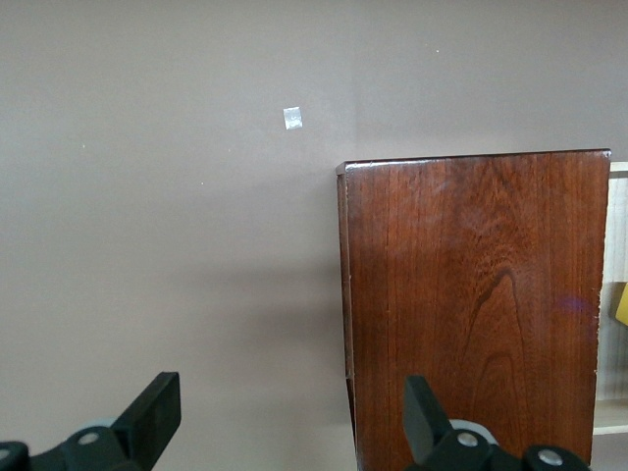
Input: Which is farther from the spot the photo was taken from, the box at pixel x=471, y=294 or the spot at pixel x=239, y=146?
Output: spot at pixel x=239, y=146
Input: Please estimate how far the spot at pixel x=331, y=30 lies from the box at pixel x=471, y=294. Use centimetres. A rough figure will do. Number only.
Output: 41
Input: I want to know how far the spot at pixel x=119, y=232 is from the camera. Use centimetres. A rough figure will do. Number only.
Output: 59
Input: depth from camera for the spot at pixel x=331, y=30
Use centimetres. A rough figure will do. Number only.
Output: 54
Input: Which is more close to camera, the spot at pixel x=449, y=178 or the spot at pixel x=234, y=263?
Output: spot at pixel x=449, y=178
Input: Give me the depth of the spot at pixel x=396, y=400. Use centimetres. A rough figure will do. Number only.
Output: 40
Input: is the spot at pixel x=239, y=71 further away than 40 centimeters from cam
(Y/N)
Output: Y.
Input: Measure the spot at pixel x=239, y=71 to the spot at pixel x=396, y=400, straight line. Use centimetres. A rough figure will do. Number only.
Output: 48
